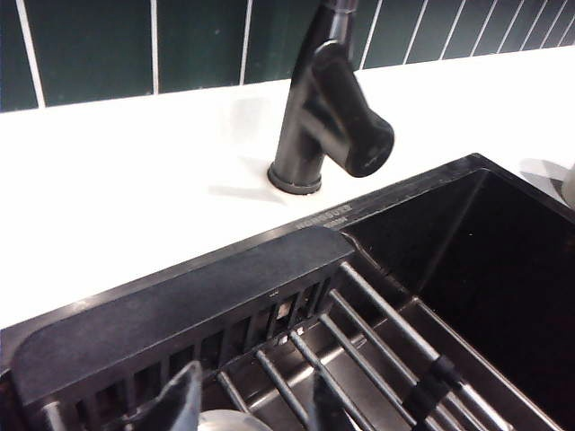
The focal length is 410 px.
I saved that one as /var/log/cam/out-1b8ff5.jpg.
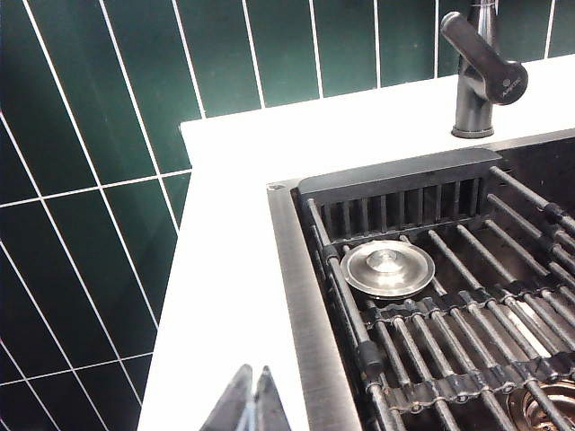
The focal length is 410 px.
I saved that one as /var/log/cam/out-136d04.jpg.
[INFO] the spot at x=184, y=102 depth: 20 in.
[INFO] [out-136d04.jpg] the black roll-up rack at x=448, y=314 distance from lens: 14 in.
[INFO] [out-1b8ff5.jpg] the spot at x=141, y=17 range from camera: 11 in.
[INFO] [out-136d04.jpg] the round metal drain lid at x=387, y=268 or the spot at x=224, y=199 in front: The round metal drain lid at x=387, y=268.
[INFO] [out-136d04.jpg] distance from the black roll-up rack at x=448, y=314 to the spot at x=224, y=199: 10 in.
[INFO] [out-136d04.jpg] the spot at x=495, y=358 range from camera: 12 in.
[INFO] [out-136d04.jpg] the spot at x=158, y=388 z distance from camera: 9 in.
